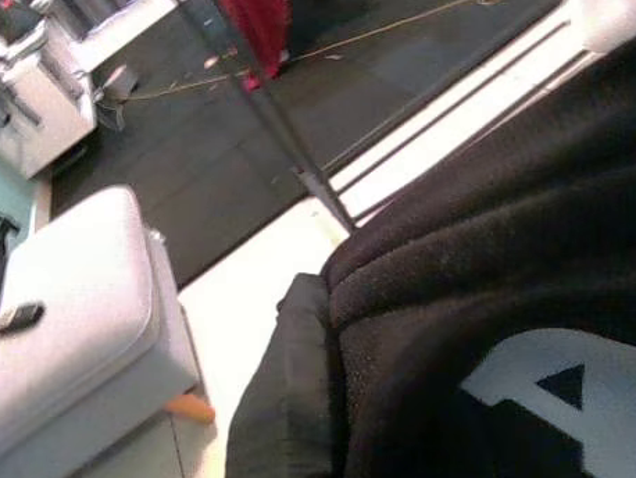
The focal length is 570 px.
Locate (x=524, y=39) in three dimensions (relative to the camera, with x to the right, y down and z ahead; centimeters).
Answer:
(50.6, -49.3, 138.6)

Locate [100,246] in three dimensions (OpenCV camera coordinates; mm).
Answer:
(-415, 13, 1056)

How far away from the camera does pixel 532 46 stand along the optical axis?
1343 millimetres

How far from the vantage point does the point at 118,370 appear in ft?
2.900

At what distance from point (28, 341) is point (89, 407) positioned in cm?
15.8

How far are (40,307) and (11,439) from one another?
0.217 m

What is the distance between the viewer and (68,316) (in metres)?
0.932

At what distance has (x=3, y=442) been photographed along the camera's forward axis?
874 millimetres

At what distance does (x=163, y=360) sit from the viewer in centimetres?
91.7

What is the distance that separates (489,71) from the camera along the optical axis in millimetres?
1376

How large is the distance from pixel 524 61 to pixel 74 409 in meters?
1.194

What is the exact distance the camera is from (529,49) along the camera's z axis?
1.340 meters

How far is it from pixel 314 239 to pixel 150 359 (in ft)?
1.693

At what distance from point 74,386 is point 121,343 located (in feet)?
0.330

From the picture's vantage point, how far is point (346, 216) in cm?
121.7

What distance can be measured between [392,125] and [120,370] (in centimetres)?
88.6

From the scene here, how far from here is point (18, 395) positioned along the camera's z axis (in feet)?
2.826

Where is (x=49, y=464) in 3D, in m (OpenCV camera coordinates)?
(-0.450, 0.376, 0.937)
